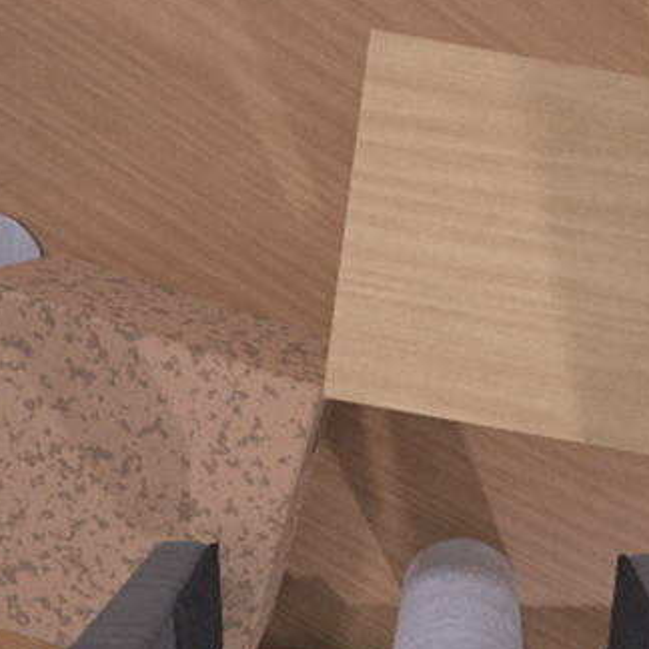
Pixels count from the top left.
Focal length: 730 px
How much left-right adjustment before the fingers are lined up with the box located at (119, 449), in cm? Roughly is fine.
6 centimeters to the left
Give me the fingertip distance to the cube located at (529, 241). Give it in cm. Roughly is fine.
approx. 7 centimeters
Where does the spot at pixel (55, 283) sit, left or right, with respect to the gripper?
left
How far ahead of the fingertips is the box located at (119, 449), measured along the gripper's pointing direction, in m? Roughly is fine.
approx. 0.01 meters
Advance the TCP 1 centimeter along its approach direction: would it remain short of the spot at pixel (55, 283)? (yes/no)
yes
